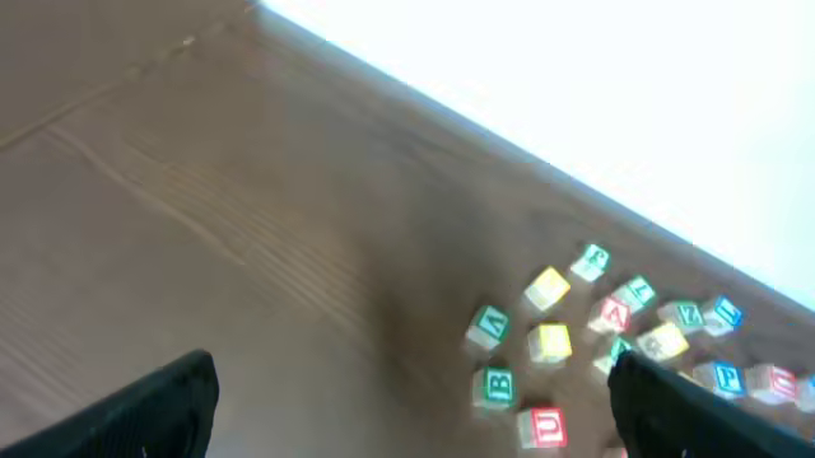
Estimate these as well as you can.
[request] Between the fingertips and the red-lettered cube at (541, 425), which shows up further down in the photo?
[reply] the red-lettered cube at (541, 425)
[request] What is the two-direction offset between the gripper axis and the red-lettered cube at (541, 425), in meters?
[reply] 0.116 meters right, then 0.242 meters down
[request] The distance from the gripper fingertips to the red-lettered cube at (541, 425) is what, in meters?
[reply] 0.323 meters
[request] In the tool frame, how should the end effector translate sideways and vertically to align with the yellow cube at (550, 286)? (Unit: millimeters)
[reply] 149 millimeters right, then 175 millimeters down
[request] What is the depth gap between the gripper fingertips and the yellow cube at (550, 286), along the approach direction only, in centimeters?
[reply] 29.7 centimeters
